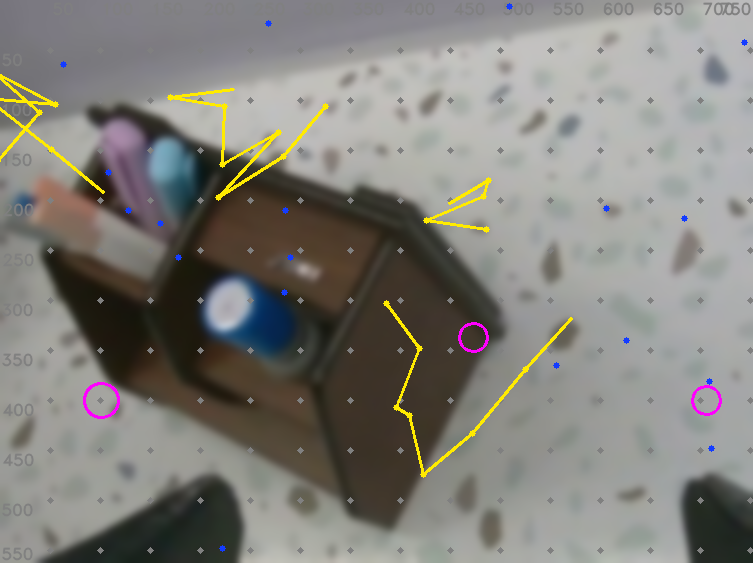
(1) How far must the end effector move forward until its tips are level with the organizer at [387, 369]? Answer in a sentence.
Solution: The axial distance from the jaws to the organizer at [387, 369] is 7.0 inches.
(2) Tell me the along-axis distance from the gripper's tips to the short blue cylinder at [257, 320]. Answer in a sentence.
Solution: Along the tool axis, the short blue cylinder at [257, 320] sits beyond the tool tip by 6.6 inches.
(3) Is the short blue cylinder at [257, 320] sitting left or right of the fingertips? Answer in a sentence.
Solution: Aligning the TCP with the short blue cylinder at [257, 320] requires a shift to the left.
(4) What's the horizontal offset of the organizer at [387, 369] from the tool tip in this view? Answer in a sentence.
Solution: The lateral offset of the organizer at [387, 369] from the gripper fingertips is 1.4 inches to the left.
